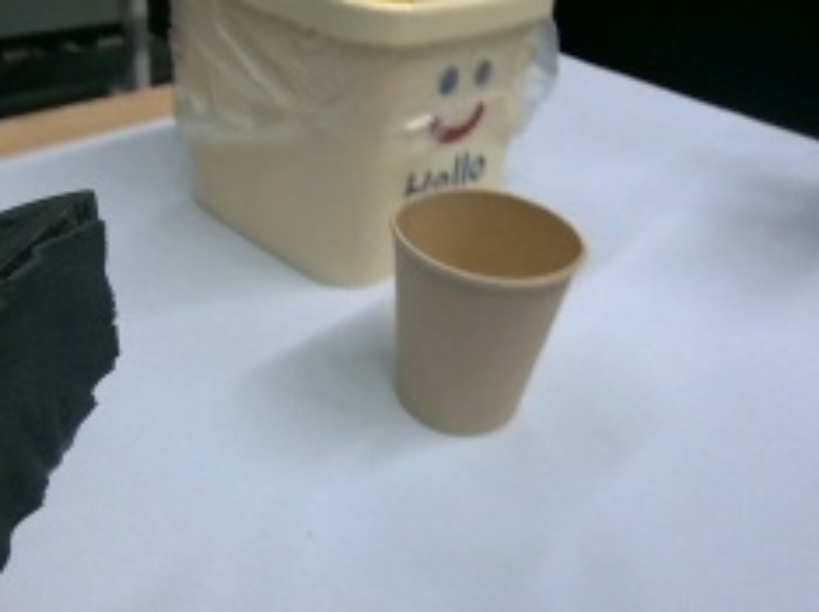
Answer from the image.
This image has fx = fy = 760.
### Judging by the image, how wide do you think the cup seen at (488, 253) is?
Around 61mm, I'd say.

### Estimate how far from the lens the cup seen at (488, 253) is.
I'd say 332mm.

